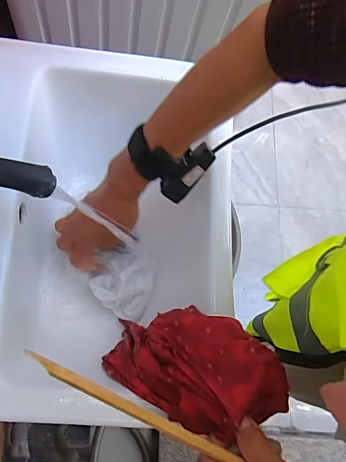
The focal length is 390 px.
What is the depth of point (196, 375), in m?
0.35
